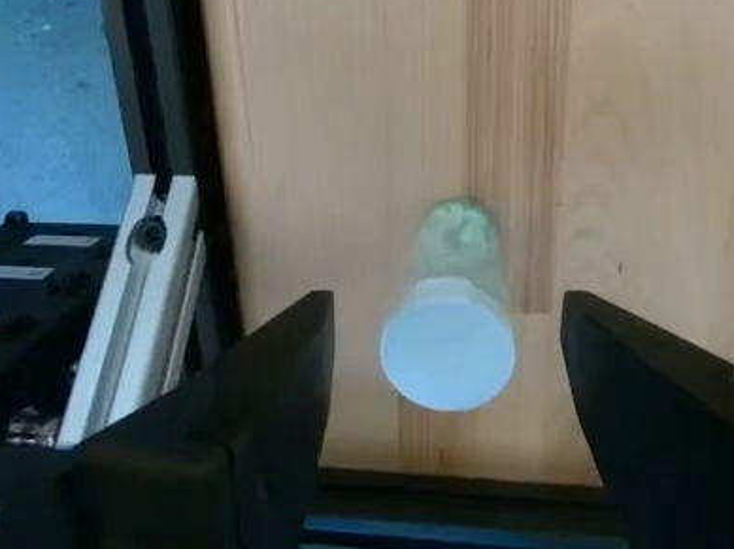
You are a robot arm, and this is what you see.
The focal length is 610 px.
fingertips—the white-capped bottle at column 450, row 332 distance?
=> 0.6 centimetres.
